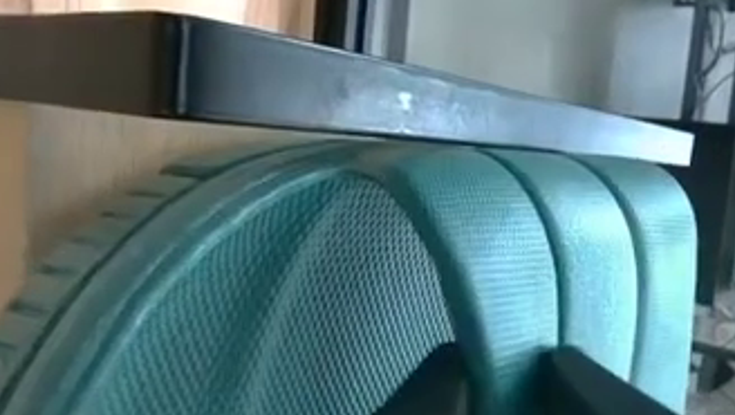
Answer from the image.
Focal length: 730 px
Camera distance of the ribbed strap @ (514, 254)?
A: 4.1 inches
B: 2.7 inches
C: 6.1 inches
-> A
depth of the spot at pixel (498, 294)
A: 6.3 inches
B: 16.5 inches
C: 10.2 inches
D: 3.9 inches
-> D
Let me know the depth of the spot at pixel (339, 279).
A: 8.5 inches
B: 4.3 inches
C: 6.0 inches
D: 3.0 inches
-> B
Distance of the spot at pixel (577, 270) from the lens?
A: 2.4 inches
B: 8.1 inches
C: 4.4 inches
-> C
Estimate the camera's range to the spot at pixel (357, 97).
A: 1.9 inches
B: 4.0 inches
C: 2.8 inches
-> B
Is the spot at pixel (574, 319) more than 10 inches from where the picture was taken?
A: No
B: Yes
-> A
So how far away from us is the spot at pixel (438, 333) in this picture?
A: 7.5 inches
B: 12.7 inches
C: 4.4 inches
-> C
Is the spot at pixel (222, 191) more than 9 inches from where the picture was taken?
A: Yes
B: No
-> B
